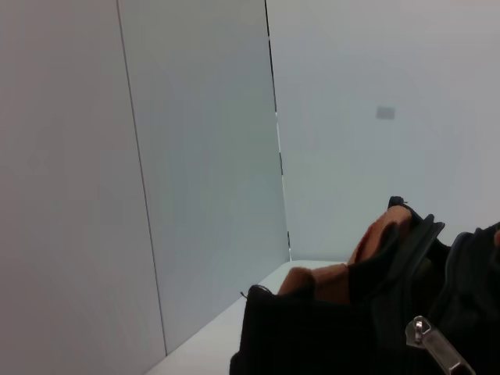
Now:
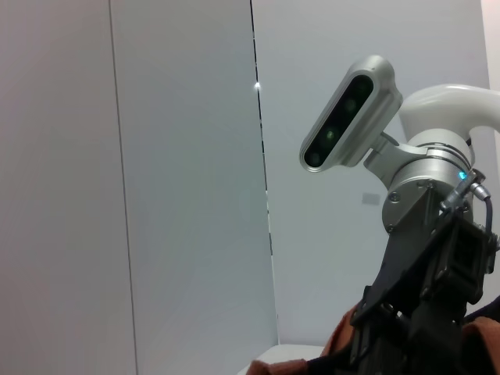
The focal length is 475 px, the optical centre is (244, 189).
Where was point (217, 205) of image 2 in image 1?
[227, 123]
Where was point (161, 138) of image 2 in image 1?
[167, 52]
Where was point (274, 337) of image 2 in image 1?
[286, 255]
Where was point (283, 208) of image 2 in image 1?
[293, 126]
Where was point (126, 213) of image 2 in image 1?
[136, 132]
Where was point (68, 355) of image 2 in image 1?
[90, 272]
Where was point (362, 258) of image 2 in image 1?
[375, 175]
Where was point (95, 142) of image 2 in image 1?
[99, 56]
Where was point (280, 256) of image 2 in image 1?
[291, 175]
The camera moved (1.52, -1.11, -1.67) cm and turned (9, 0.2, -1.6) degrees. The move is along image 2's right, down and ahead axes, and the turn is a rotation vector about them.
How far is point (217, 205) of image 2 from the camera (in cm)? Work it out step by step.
Match in image 1: (227, 123)
Lens distortion: small
With the camera's turn undone = (227, 123) rotated by (-9, -0.2, 1.6) degrees = (226, 198)
Parallax in x = 226 − 217 = 9 px, too small to triangulate
Depth ≈ 75.4 cm
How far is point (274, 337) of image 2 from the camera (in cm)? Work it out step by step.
Match in image 1: (286, 255)
Lens distortion: small
With the camera's turn undone = (286, 255) rotated by (-9, -0.2, 1.6) degrees = (283, 335)
Parallax in x = 283 − 274 = 9 px, too small to triangulate
Depth ≈ 89.4 cm
